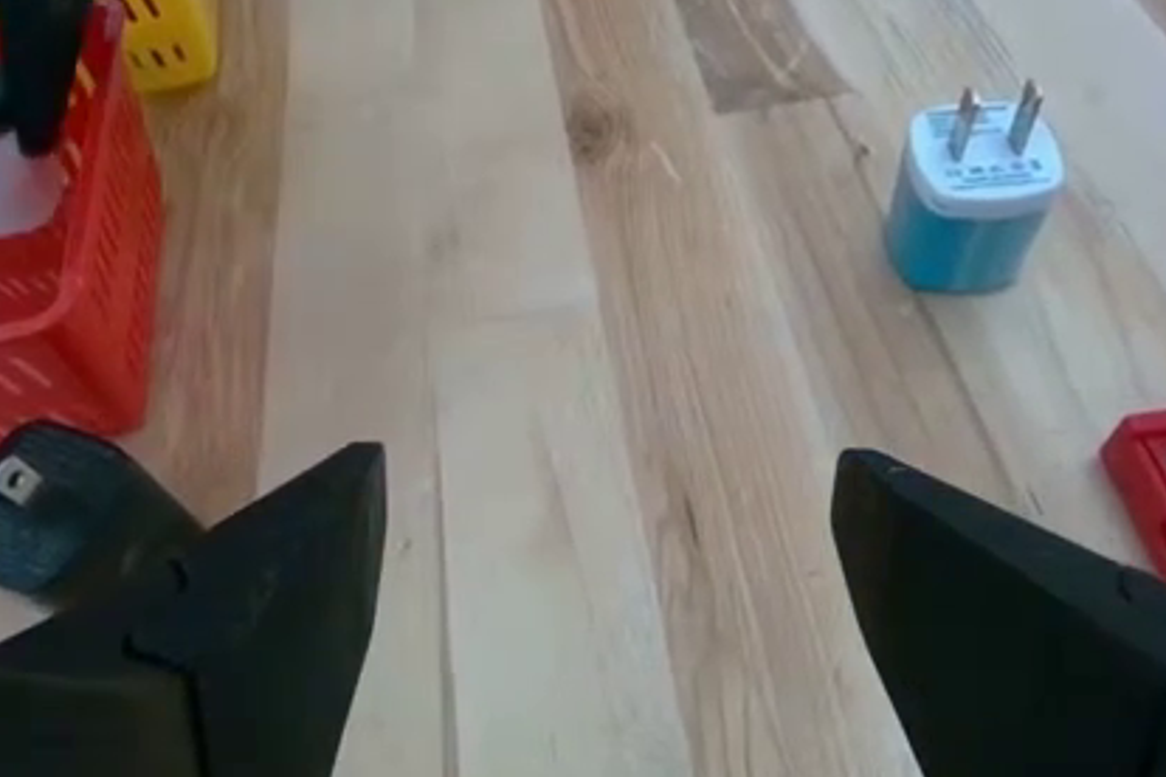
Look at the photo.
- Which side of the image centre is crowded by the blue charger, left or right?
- Right.
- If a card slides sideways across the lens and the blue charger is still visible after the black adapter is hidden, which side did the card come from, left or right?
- Left.
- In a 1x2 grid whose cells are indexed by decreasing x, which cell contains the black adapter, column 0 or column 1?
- Column 1.
